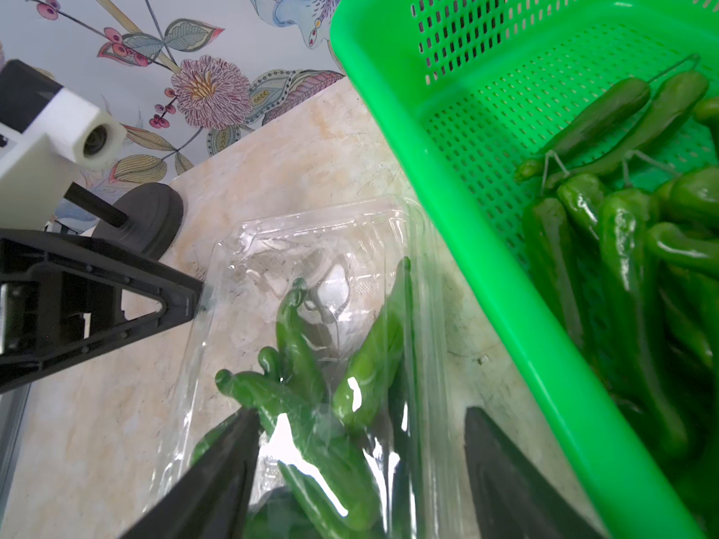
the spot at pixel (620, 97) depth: 18.1 centimeters
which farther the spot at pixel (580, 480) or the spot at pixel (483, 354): The spot at pixel (483, 354)
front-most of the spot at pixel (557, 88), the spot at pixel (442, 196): The spot at pixel (442, 196)
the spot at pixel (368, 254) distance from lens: 22.5 centimeters
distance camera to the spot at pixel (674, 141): 17.8 centimeters
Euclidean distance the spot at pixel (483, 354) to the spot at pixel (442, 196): 10.5 centimeters
